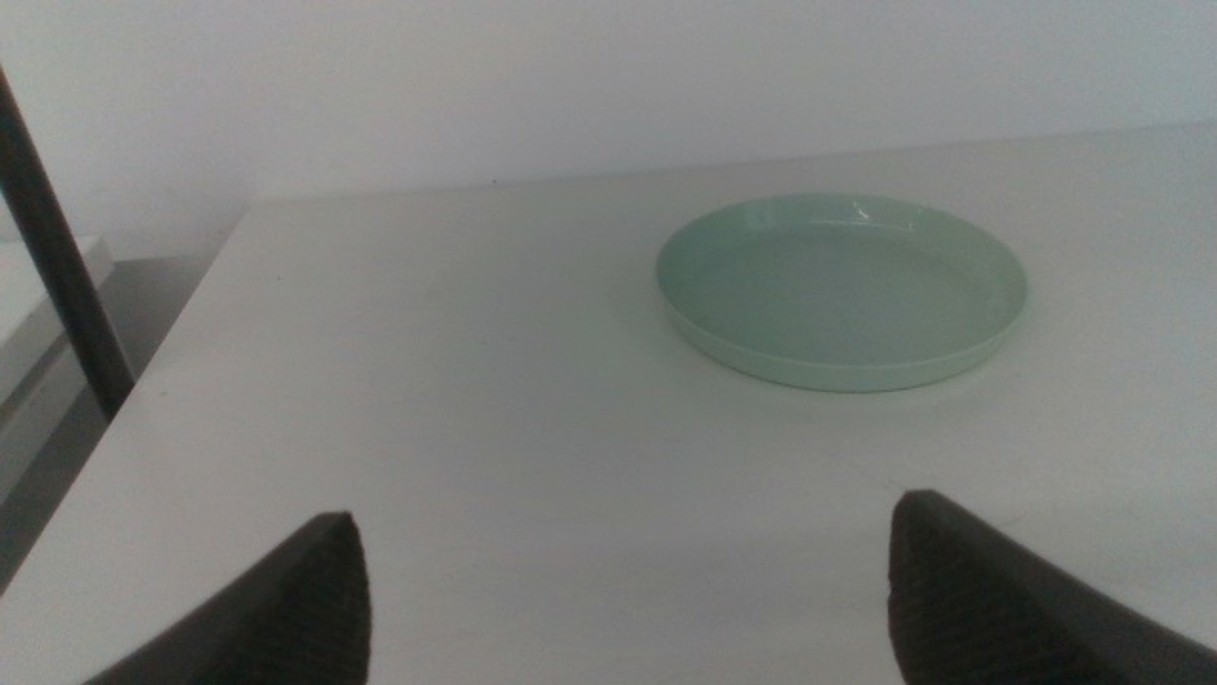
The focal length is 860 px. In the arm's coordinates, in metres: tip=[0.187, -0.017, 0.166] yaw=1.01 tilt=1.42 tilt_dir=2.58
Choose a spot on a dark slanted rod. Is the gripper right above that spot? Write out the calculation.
Dark slanted rod: pixel (56, 248)
Going straight down, the gripper lands: below the image
Gap right in the image ≈ -0.256 m
Gap up in the image ≈ 0.278 m
Image right, in the arm's axes = (cos(yaw), sin(yaw)) = (cos(1.01), sin(1.01)) = (0.532, 0.847)
Image up, in the arm's axes = (-sin(yaw), cos(yaw)) = (-0.847, 0.532)
Move = gap right × image right + gap up × image up = -0.256 × (0.532, 0.847) + 0.278 × (-0.847, 0.532) = (-0.372, -0.069) m
Target = tip + move = (0.187, -0.017) + (-0.372, -0.069) = (-0.185, -0.086) m
Length of the move = √((-0.372)² + (-0.069)²) = 0.378 m
Lined up (within 0.02 m)? 0.378 ≥ 0.02, so no
